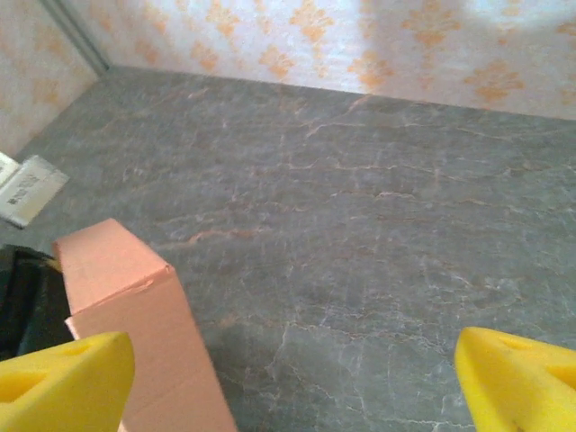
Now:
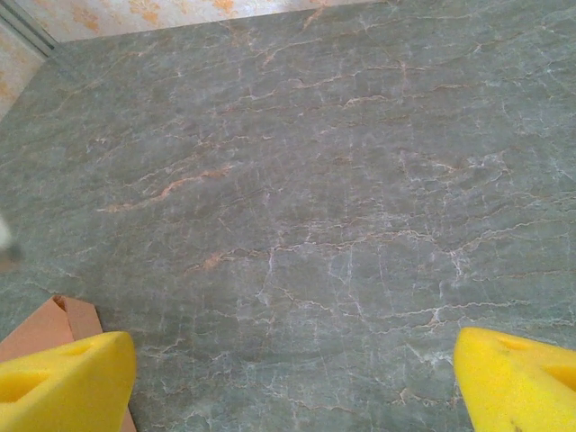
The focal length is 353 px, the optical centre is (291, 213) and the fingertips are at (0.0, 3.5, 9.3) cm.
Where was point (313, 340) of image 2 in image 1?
[313, 426]
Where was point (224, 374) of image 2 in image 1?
out of view
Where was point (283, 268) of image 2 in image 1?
[296, 346]
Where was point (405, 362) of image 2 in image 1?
out of view
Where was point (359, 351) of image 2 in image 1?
out of view
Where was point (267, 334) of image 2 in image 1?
[270, 410]
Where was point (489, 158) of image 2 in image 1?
[505, 283]
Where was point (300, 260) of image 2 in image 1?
[312, 341]
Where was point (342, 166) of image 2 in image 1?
[366, 256]
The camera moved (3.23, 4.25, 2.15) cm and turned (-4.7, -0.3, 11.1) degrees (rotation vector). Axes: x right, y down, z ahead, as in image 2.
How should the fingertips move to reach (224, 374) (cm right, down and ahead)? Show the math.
Same point in image 1: out of view, so can't triangulate
Estimated depth ≈ 27.6 cm
Right of the camera ≈ -5.3 cm
Down from the camera ≈ 12.8 cm
Offset = (right, down, depth) - fingertips = (-5.3, 12.8, 27.6) - (0.0, 3.5, 9.3) = (-5.3, 9.3, 18.3) cm
Is that point where the fingertips would close? no
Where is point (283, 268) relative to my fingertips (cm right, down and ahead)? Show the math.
Same point in image 1: (296, 346)
Lens distortion: small
With the camera's turn undone = (296, 346) rotated by (4.7, 0.3, -11.1) degrees = (320, 311)
Shift in y = 311 - 268 = 43 px
Pixels from centre = 311 - 213 = 98 px
Depth = (focal length * move down - pixels from centre * move ahead) / shift = (353 * 4.25 - 98 * 2.15) / 43 = (1500.25 - 210.7) / 43 = 1289.55 / 43 = 30.0 cm
Right of the camera = (x - centre x) * depth / focal length = (283 - 291) * 30.0 / 353 = -0.7 cm
Down from the camera = (y - centre y) * depth / focal length = (268 - 213) * 30.0 / 353 = 4.7 cm
Offset = (right, down, depth) - fingertips = (-0.7, 4.7, 30.0) - (0.0, 3.5, 9.3) = (-0.7, 1.2, 20.7) cm
Is that point where the fingertips would close? no
